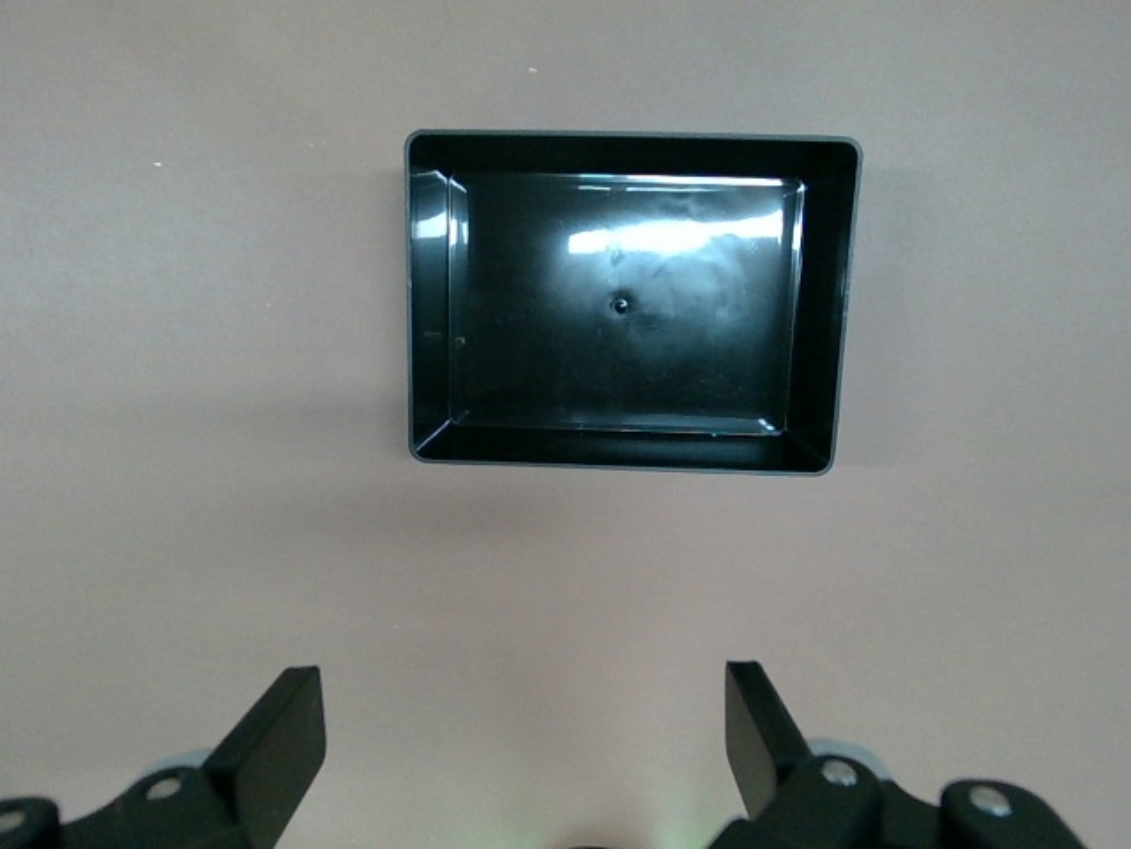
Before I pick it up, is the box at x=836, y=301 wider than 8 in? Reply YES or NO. YES.
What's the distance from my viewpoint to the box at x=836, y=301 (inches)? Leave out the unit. 20.5
